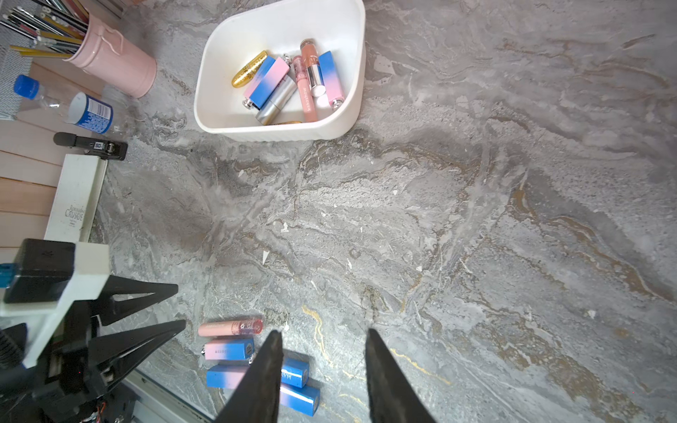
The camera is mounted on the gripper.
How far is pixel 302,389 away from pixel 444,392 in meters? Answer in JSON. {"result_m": 0.158}
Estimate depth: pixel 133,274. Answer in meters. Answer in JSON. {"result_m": 0.446}
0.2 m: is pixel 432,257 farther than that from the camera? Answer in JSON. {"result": true}
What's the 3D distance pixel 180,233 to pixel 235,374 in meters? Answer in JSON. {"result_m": 0.235}
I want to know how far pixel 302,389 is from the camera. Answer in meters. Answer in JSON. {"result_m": 0.286}
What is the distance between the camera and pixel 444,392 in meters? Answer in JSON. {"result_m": 0.244}
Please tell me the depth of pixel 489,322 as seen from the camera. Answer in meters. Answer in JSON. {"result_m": 0.238}
